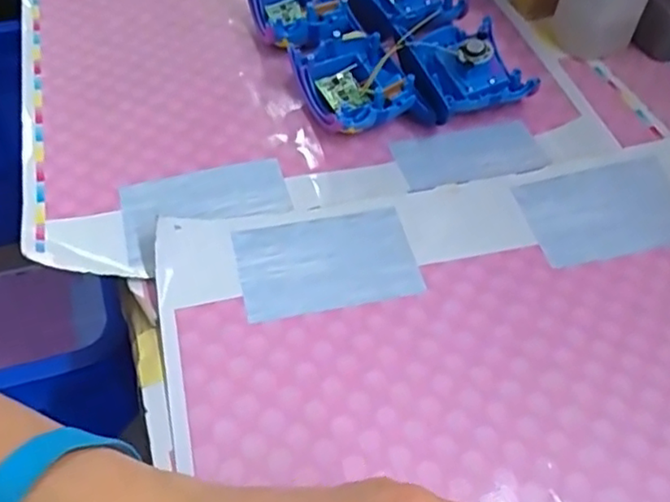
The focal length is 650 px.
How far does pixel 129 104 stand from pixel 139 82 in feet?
0.08

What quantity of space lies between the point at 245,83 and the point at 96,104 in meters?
0.11

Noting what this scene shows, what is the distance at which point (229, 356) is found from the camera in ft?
1.18

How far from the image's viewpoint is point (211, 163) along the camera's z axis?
45.7cm

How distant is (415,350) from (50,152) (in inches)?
11.65

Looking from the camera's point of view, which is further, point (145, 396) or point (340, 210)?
point (340, 210)

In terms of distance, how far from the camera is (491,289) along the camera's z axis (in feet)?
1.30

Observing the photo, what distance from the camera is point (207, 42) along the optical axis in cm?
54.0

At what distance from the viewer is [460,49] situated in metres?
0.48

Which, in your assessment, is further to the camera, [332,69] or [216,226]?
[332,69]

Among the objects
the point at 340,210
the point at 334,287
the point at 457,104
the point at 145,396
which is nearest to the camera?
the point at 145,396

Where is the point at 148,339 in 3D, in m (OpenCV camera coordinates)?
(-0.107, 0.051, 0.372)

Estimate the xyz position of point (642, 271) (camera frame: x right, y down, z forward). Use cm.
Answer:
(19.4, 1.3, 40.8)

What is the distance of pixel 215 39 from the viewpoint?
1.783 ft

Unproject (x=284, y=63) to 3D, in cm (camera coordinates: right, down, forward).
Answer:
(-4.1, -15.2, 52.6)

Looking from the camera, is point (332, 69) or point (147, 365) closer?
point (147, 365)

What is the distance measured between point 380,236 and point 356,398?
114mm

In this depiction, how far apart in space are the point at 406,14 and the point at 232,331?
1.038 feet

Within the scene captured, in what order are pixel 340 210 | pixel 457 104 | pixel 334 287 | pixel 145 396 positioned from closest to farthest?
pixel 145 396 < pixel 334 287 < pixel 340 210 < pixel 457 104

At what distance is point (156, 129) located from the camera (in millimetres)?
475

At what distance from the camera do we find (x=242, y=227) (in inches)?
16.35

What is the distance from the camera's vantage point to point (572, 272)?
16.01 inches

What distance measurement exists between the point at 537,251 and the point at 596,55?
0.776 ft
